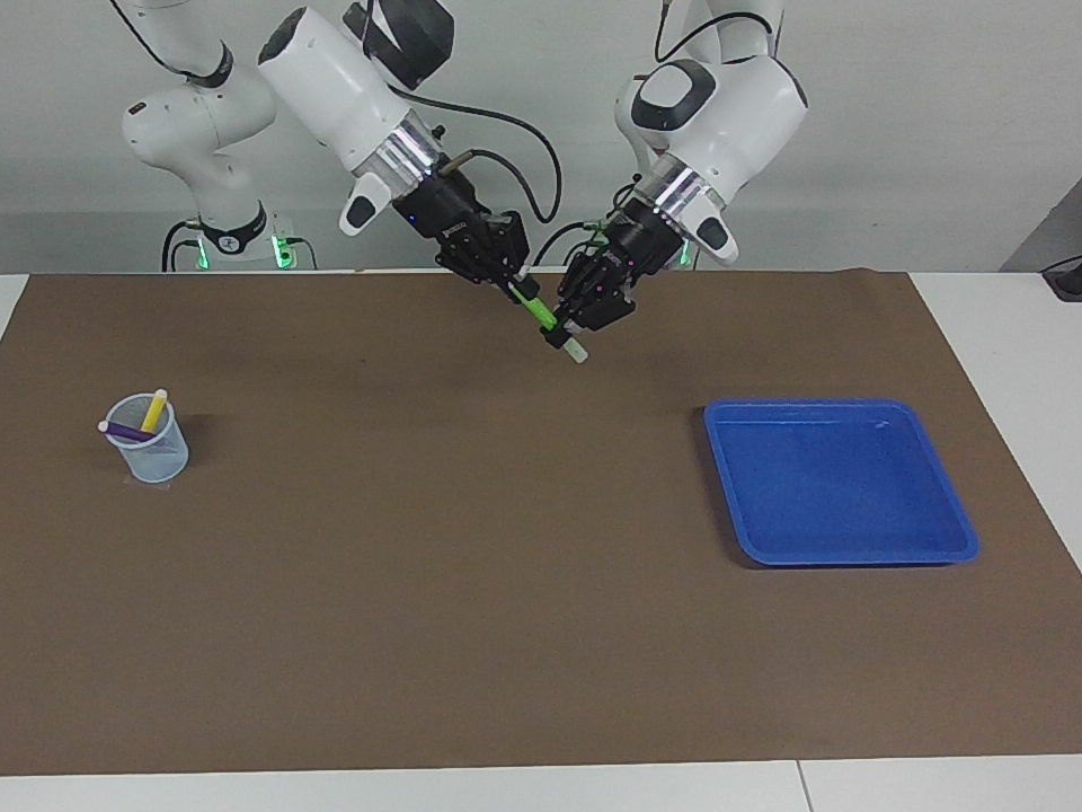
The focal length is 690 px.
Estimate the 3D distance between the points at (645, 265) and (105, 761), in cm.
81.0
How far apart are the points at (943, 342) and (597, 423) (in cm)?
63.7
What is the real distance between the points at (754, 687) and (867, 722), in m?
0.129
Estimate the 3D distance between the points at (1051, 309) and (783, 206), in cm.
83.2
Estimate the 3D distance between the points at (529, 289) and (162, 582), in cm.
60.2
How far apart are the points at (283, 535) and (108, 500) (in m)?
0.256
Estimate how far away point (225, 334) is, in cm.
114.7
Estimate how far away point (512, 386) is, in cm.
109.9
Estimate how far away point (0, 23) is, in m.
1.468
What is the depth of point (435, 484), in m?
0.994
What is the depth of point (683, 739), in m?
0.801
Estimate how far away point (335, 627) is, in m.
0.874
